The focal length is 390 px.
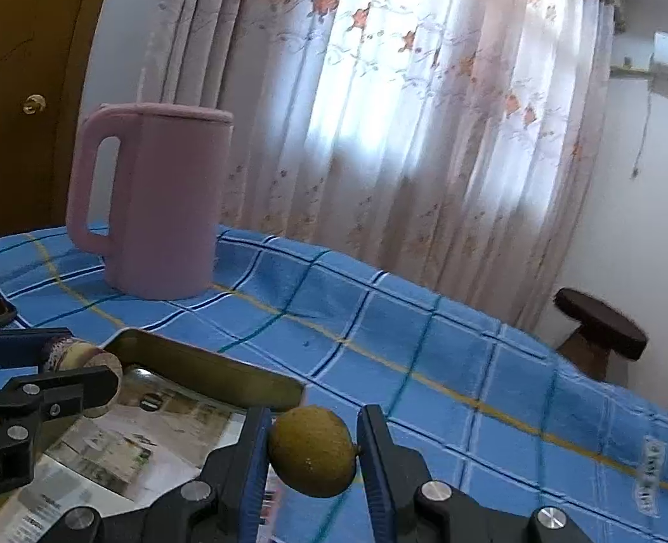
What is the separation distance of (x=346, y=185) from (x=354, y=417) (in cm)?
106.4

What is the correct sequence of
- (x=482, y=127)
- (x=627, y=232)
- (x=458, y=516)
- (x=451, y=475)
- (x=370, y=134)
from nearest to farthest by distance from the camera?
(x=458, y=516)
(x=451, y=475)
(x=370, y=134)
(x=482, y=127)
(x=627, y=232)

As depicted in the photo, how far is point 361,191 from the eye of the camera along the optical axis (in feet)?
4.25

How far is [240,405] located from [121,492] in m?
0.12

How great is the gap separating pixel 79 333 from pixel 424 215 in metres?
1.29

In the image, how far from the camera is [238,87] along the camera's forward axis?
94.4cm

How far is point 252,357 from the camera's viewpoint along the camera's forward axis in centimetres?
34.8

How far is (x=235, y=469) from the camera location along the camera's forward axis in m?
0.08

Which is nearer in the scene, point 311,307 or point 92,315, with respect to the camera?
point 92,315

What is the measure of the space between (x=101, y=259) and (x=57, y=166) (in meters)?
0.66

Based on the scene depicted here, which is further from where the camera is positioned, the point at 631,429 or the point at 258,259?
the point at 258,259

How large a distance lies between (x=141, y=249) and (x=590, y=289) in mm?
2537

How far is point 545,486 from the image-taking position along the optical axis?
0.875 feet

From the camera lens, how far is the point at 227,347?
35.2 centimetres

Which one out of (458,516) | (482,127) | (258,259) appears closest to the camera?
(458,516)

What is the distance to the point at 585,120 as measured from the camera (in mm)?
1845

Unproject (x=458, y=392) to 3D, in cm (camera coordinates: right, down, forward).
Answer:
(12.8, 12.0, 36.9)

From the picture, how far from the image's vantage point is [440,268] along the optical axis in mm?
1628

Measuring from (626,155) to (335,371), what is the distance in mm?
2550

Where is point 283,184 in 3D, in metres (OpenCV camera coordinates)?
(-0.142, -0.255, 1.107)

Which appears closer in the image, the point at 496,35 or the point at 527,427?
the point at 527,427

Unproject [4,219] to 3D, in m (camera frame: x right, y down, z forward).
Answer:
(-0.884, -0.173, 0.770)

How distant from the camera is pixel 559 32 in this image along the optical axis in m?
1.49
